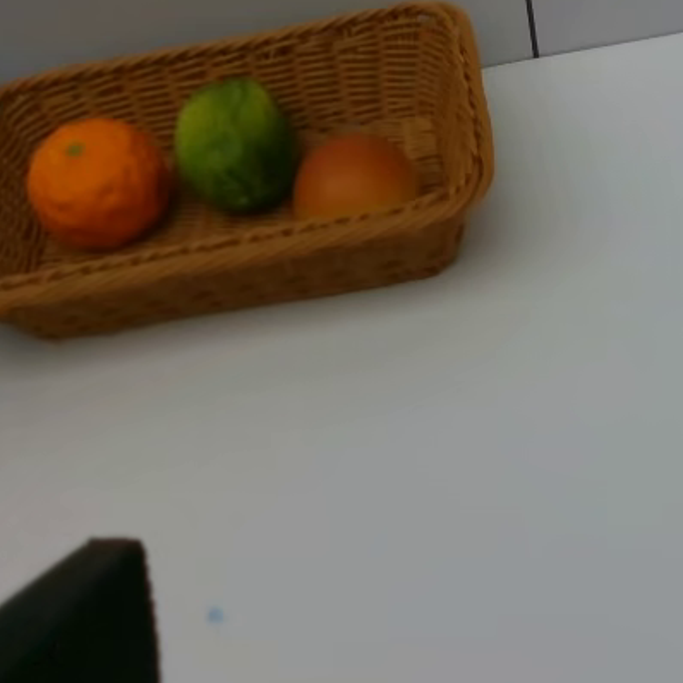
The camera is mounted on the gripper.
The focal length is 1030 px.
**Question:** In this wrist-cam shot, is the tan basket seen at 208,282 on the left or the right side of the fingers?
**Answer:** Left.

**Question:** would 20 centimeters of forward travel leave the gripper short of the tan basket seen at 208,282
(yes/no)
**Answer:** Yes.

